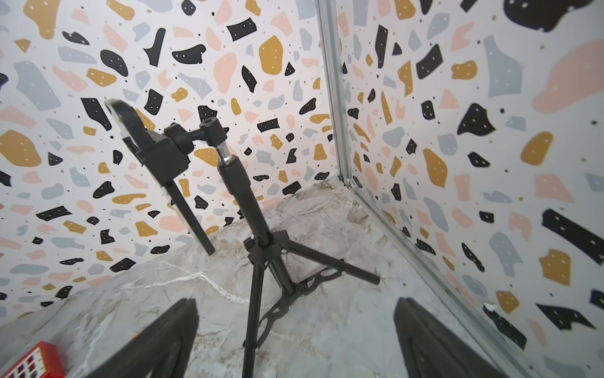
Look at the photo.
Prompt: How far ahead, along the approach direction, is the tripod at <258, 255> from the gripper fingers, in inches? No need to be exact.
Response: 6

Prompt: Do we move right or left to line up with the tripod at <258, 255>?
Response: left

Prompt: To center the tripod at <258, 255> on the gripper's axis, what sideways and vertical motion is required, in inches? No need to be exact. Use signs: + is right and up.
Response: (-2, -5)

